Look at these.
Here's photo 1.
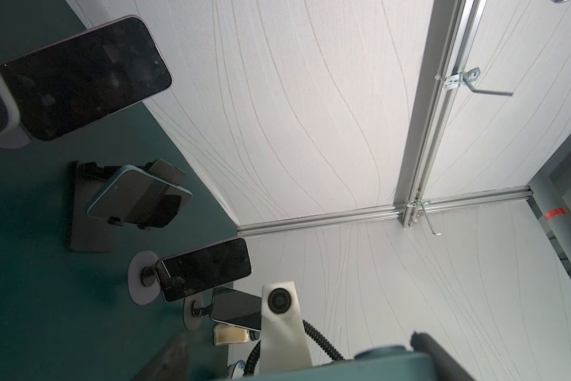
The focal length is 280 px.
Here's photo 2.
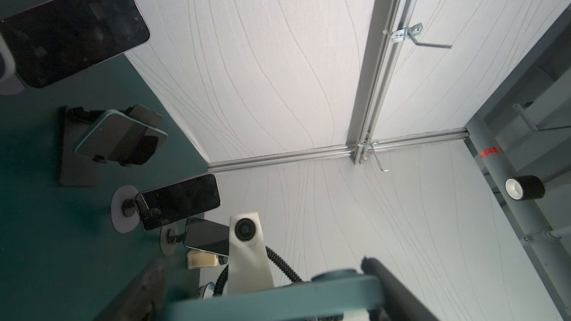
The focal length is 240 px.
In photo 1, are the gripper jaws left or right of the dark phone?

Right.

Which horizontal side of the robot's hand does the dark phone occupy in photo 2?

Left.

